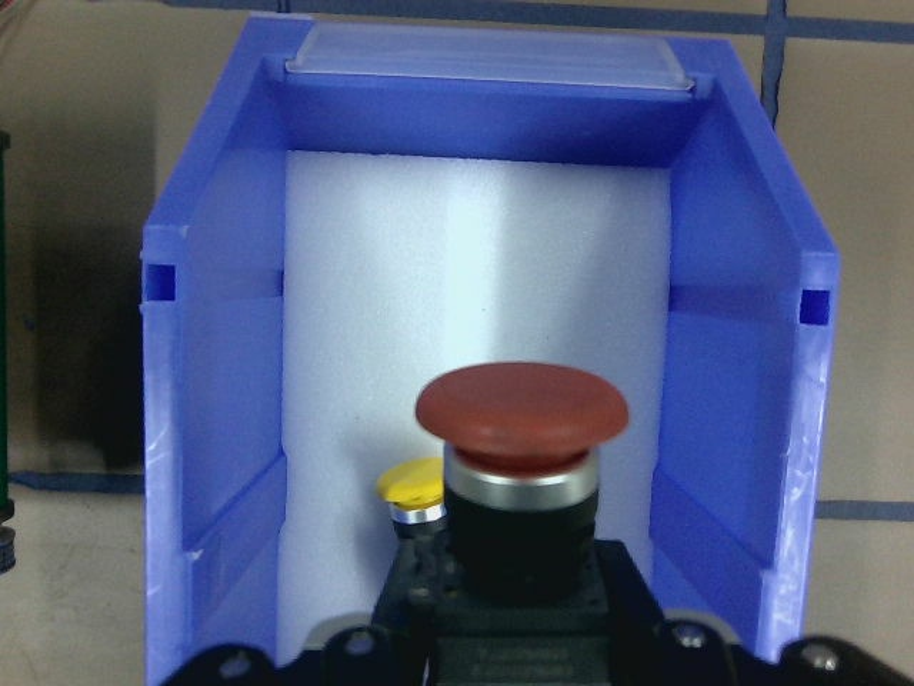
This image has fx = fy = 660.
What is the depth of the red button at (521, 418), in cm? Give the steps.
Actual size ≈ 4.3 cm
Edge pixels: (417, 418), (627, 418)
Size in the image = 627 − 417 = 210 px
Depth = focal length × actual size / size in the image = 660 × 4.3 / 210 = 13.5 cm
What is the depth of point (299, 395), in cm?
30.5
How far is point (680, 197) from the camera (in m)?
0.292
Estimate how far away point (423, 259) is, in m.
0.301
